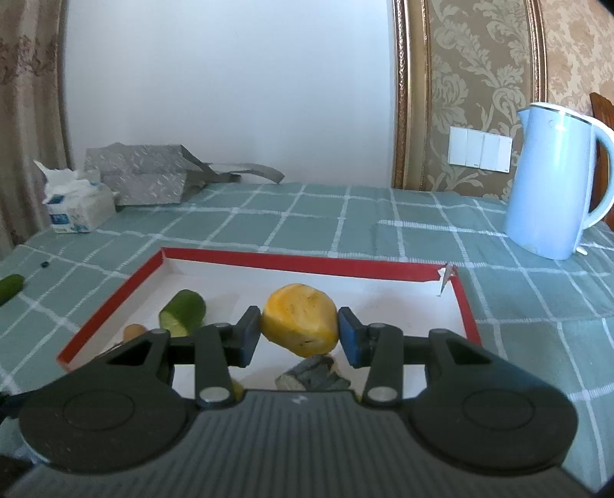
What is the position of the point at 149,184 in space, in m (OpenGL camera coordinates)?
(-0.301, 0.120, -0.513)

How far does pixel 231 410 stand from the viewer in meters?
0.051

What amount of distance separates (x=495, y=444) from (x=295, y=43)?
0.790 metres

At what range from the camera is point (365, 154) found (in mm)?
701

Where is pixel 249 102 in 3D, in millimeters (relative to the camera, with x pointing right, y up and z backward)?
(-133, 379, -697)

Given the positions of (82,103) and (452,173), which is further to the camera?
(82,103)

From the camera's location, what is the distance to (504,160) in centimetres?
53.8

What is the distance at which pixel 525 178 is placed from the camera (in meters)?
0.334

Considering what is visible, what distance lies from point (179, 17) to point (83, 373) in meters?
0.943

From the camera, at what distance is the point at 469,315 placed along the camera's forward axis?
19.5 centimetres

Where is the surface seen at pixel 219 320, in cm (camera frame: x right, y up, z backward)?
(-7.2, -7.0, -24.7)

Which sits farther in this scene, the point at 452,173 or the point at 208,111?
the point at 208,111

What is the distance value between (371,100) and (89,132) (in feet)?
3.312

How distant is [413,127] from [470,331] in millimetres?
508

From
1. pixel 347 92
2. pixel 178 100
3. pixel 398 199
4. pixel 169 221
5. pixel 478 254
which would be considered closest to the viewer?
pixel 478 254

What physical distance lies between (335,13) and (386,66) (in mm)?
193

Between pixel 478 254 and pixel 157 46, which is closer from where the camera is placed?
pixel 478 254

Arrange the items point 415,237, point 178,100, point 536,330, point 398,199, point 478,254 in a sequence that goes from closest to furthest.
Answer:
point 536,330, point 478,254, point 415,237, point 398,199, point 178,100

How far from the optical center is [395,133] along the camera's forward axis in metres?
0.579

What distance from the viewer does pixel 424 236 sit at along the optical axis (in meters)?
0.384

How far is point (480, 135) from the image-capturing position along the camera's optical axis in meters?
0.529

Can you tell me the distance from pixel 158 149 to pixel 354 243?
16.00 inches

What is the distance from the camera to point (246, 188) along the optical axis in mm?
590
